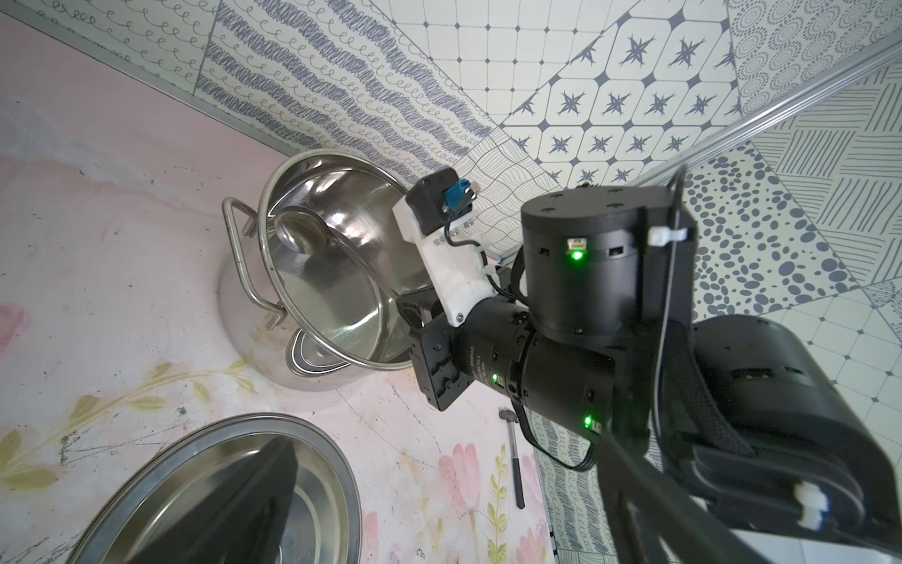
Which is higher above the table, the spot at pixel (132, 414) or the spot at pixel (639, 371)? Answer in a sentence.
The spot at pixel (639, 371) is higher.

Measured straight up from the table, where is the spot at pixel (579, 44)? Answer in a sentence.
Its height is 42.7 centimeters.

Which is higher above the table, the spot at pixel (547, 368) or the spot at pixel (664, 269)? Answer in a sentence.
It's the spot at pixel (664, 269).

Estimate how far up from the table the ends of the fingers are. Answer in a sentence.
The tips are 36.4 centimeters up.

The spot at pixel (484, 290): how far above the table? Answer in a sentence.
It's 32.3 centimeters up.

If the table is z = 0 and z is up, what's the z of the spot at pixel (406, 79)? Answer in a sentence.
It's 21.4 centimeters up.

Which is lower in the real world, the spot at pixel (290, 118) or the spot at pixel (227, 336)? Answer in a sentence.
The spot at pixel (227, 336) is lower.

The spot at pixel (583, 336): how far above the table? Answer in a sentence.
It's 38.8 centimeters up.

